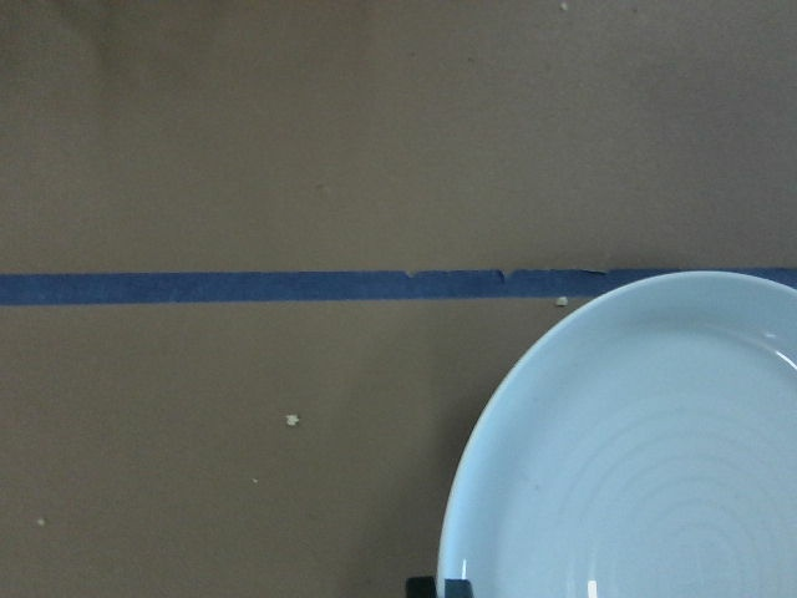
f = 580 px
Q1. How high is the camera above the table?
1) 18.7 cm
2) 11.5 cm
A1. 1

